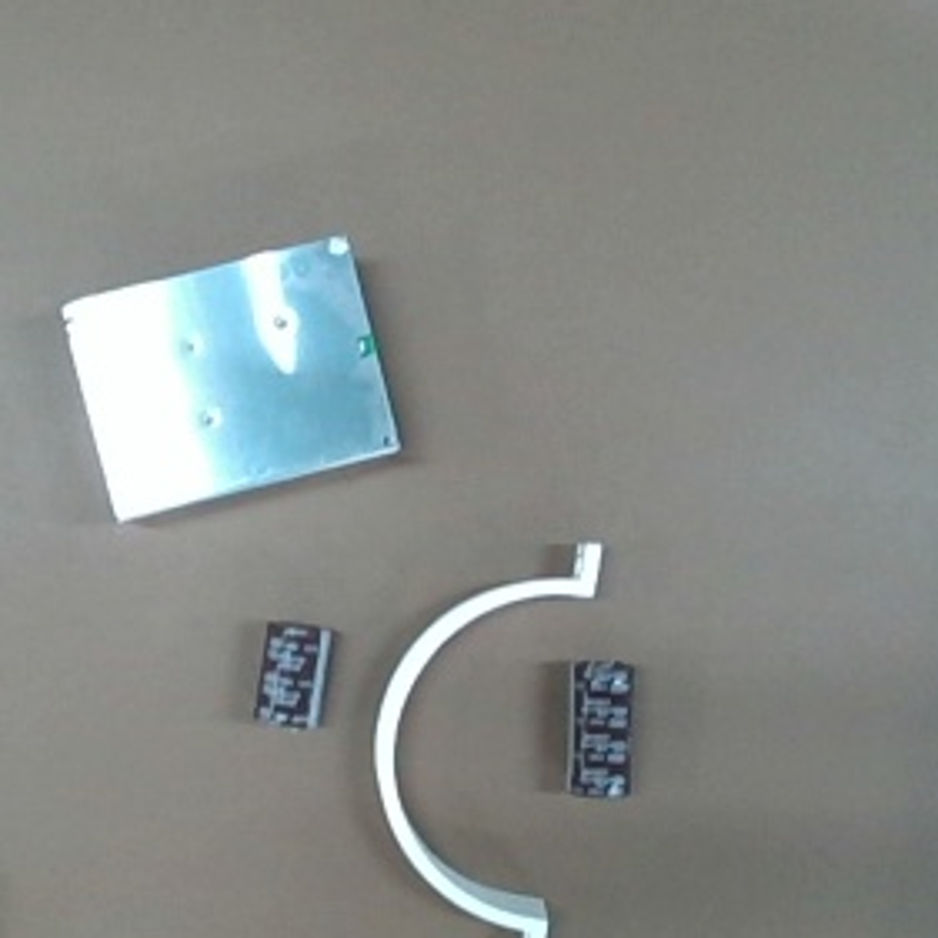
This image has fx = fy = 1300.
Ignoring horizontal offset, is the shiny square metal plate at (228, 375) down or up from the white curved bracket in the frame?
Up
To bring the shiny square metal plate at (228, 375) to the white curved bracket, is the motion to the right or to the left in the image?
Right
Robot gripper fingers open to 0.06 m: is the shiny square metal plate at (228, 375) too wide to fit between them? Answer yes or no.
Yes
